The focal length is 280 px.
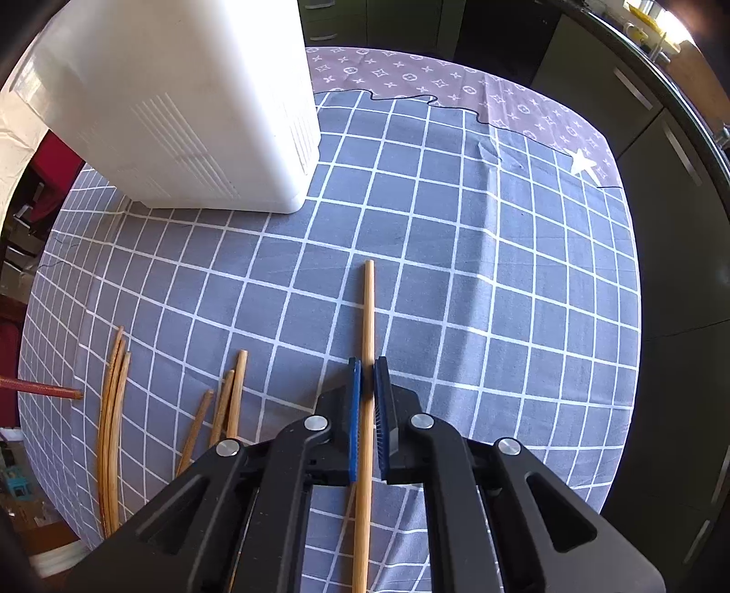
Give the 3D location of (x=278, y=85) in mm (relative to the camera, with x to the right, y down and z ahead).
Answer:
(-30, -76, 74)

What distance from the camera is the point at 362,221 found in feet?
0.476

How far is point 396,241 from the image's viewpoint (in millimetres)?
142

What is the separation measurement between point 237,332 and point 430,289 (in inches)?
3.91

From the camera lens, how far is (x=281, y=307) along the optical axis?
5.34 inches

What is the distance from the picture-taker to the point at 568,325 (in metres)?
0.129

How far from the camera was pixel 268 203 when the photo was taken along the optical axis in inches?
5.31

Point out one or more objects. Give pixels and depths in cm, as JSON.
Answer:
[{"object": "cloth", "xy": [164, 414], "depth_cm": 12.3}, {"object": "holder", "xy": [182, 114], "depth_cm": 6.7}, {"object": "light bamboo chopstick", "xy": [366, 346], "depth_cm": 12.7}, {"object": "checked tablecloth", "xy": [456, 283], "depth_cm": 13.6}]

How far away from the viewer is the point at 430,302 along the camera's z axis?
0.134 metres

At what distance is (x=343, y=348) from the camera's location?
13.0cm

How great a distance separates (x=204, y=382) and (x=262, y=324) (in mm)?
47

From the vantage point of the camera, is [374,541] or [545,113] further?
[545,113]

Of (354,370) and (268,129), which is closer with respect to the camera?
(268,129)

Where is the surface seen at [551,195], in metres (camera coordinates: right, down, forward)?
(0.127, -0.071, 0.149)

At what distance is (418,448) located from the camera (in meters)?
0.072

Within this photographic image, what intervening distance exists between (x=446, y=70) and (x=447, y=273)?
0.200 m

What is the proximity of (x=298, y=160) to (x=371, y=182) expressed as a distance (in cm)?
4.8

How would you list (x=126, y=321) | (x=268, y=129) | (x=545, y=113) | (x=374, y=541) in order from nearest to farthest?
(x=268, y=129) → (x=374, y=541) → (x=126, y=321) → (x=545, y=113)
